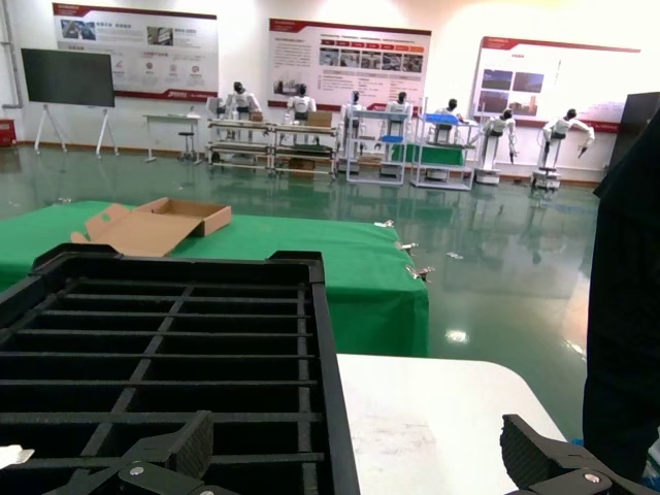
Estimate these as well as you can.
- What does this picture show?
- It shows a large indoor room with a shiny green floor, a black slatted crate on a white tabletop in the foreground, and several robots lined up near the far wall.
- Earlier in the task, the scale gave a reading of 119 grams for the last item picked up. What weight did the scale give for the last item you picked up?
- 119 grams
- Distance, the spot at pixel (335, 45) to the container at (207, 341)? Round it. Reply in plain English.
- Close to 8.2 m.
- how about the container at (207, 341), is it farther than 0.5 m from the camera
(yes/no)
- No
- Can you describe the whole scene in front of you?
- My black gripper fingers are at the bottom edge, near a black crate with a grid of bars and a white tabletop. Behind them, an open cardboard box lies on a surface covered with green cloth, and something black stands along the right side. Across the glossy green floor, there are white and black robots, metal racks and a dark screen on a stand, with large posters on the wall above.
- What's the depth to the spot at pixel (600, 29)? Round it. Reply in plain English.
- 7.3 m.
